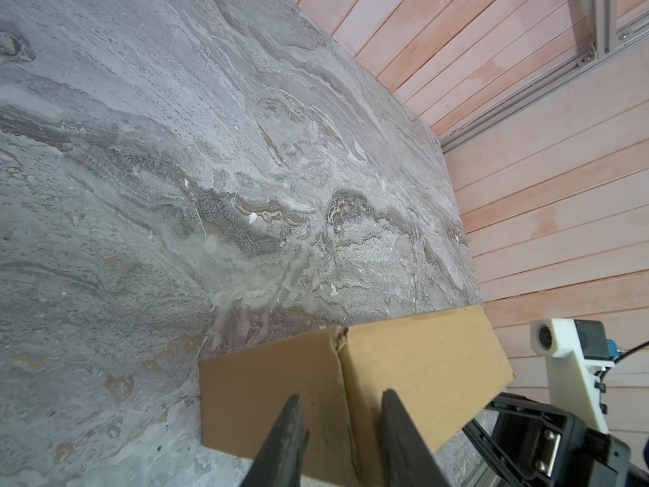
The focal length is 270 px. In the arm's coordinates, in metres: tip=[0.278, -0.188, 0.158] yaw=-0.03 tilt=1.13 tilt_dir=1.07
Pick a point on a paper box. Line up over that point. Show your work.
Paper box: at (423, 358)
Where the gripper would land: (338, 409)
Error right in the image ≈ 0.039 m
Error up in the image ≈ 0.017 m
Image right, in the arm's axes = (cos(yaw), sin(yaw)) = (cos(-0.03), sin(-0.03)) = (1.000, -0.030)
Image up, in the arm's axes = (-sin(yaw), cos(yaw)) = (0.030, 1.000)
Move = error right × image right + error up × image up = 0.039 × (1.000, -0.030) + 0.017 × (0.030, 1.000) = (0.040, 0.016) m
New position = tip + move = (0.278, -0.188) + (0.040, 0.016) = (0.318, -0.172) m
Distance to move = √(0.040² + 0.016²) = 0.043 m
Lined up to begin with (within 0.02 m)? 0.043 ≥ 0.02, so no
